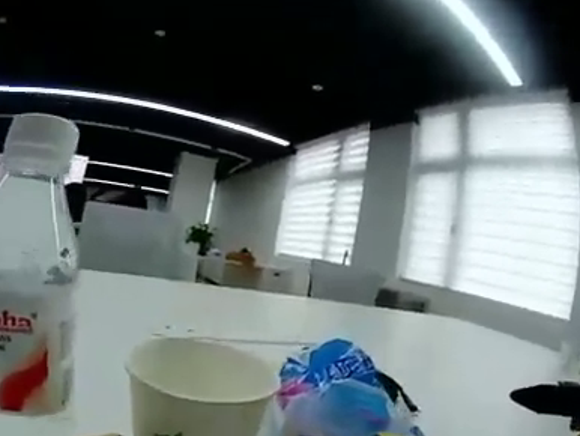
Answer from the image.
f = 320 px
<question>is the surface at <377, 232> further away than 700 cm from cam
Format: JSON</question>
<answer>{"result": false}</answer>
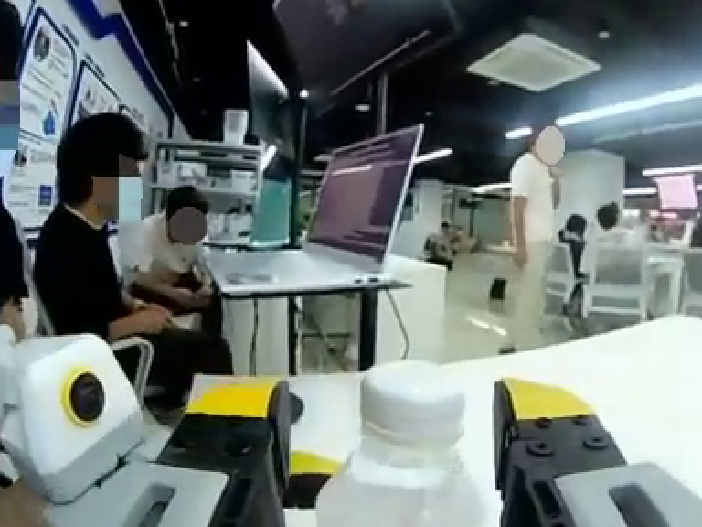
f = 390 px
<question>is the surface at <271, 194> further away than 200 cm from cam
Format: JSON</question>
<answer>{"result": false}</answer>
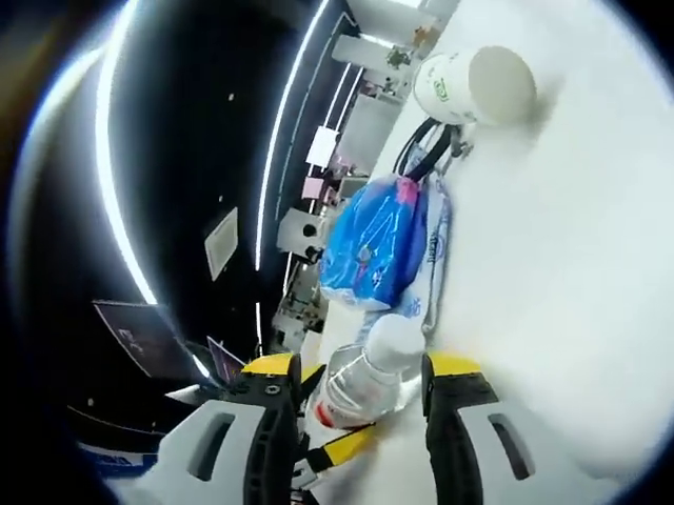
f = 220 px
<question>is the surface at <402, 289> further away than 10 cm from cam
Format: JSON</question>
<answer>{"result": true}</answer>
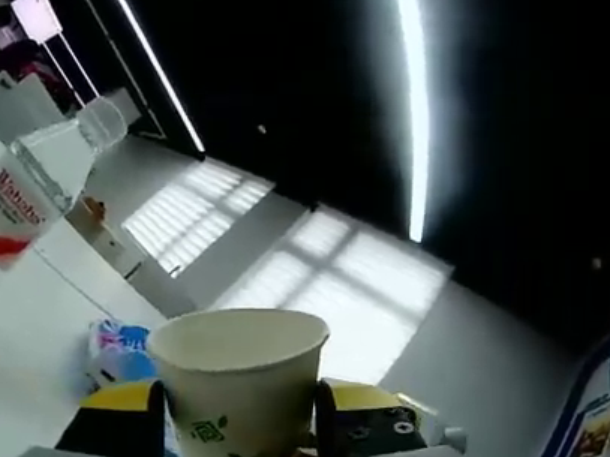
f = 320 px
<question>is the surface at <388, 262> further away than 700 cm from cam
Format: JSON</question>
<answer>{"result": false}</answer>
